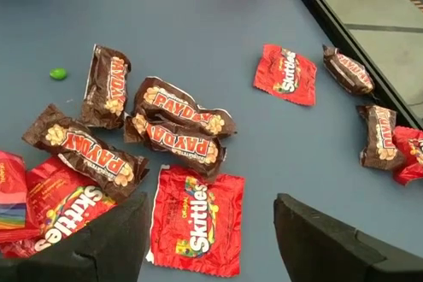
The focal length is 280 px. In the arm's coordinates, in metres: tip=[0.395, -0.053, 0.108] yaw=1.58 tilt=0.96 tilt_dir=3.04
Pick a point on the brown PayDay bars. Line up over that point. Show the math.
Brown PayDay bars: at (173, 128)
Going straight down, the gripper lands at: (179, 264)
Error right in the picture ~ -0.010 m
Error up in the picture ~ 0.103 m
Picture right, in the arm's axes = (cos(yaw), sin(yaw)) = (cos(1.58), sin(1.58)) = (-0.009, 1.000)
Picture up, in the arm's axes = (-sin(yaw), cos(yaw)) = (-1.000, -0.009)
Move = error right * picture right + error up * picture up = -0.010 * (-0.009, 1.000) + 0.103 * (-1.000, -0.009) = (-0.103, -0.011) m
New position = tip + move = (0.395, -0.053) + (-0.103, -0.011) = (0.292, -0.064) m
Length of the move = sqrt((-0.103)**2 + (-0.011)**2) = 0.104 m
Lined up before moving (within 0.02 m)? 0.104 >= 0.02, so no
